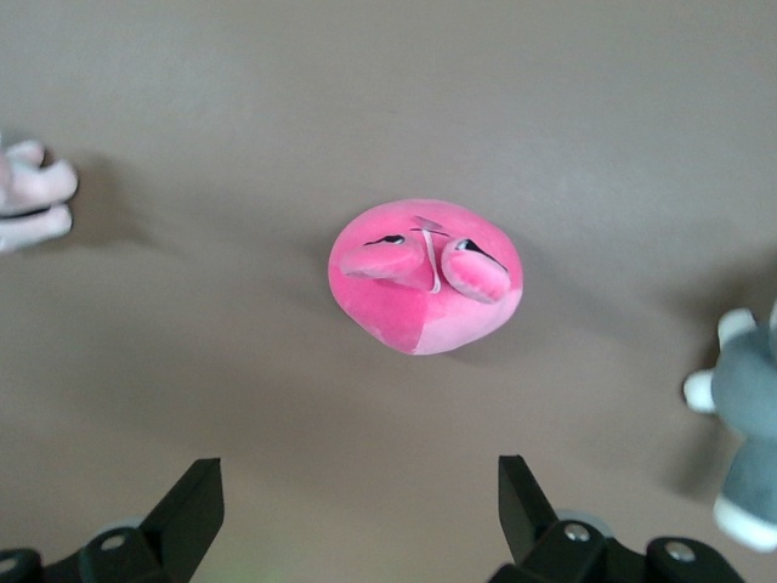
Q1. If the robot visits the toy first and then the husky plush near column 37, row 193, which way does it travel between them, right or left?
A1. Left

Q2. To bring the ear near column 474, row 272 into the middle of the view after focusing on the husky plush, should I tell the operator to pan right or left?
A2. Right

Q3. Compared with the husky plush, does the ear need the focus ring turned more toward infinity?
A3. No

